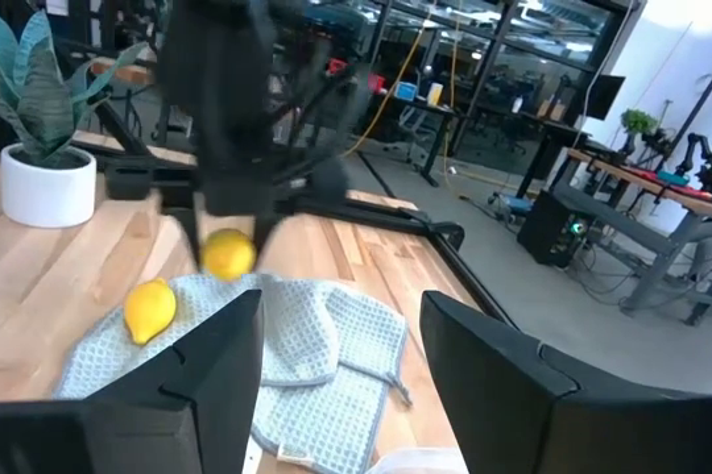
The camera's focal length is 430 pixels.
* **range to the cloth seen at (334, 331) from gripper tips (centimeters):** 33.6
